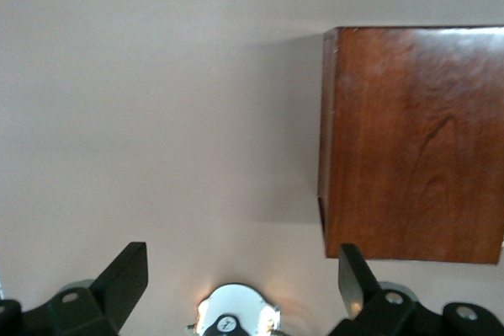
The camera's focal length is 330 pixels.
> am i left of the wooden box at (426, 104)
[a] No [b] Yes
b
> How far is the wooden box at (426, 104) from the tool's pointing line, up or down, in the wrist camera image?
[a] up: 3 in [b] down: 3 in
a
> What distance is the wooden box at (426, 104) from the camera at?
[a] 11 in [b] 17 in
b
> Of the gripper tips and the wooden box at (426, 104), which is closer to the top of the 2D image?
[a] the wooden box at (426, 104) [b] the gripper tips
a
